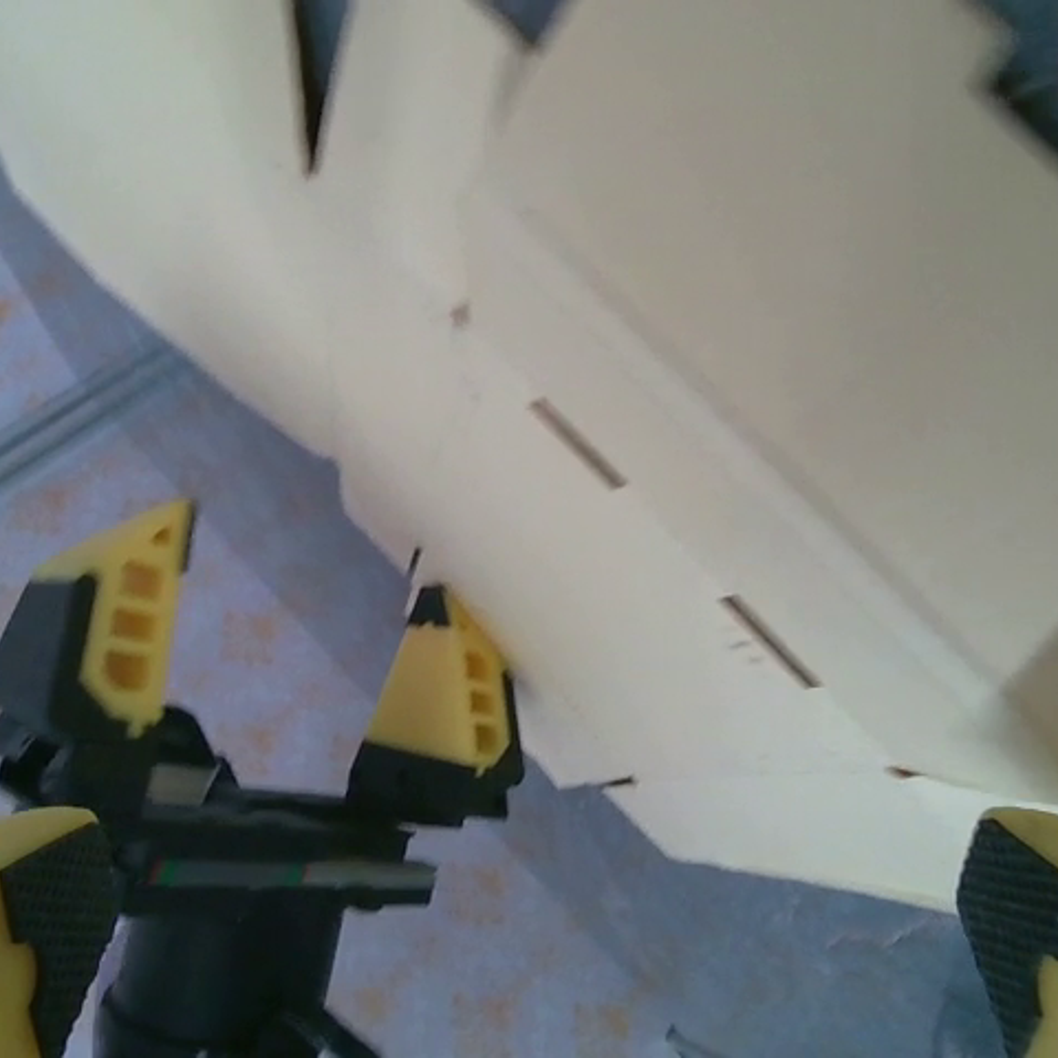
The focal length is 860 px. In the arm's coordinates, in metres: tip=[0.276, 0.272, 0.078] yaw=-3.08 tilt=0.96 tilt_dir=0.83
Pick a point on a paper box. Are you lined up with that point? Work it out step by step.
Paper box: pixel (743, 329)
Going straight down, the gripper lands at: (862, 506)
Gap right in the picture ≈ -0.024 m
Gap up in the picture ≈ 0.016 m
Picture right, in the arm's axes = (cos(yaw), sin(yaw)) = (cos(-3.08), sin(-3.08)) = (-0.998, -0.062)
Picture up, in the arm's axes = (-sin(yaw), cos(yaw)) = (0.062, -0.998)
Move = gap right × picture right + gap up × picture up = -0.024 × (-0.998, -0.062) + 0.016 × (0.062, -0.998) = (0.025, -0.014) m
New position = tip + move = (0.276, 0.272) + (0.025, -0.014) = (0.301, 0.258) m
Length of the move = √(0.025² + (-0.014)²) = 0.029 m
Lined up (within 0.02 m)? 0.029 ≥ 0.02, so no
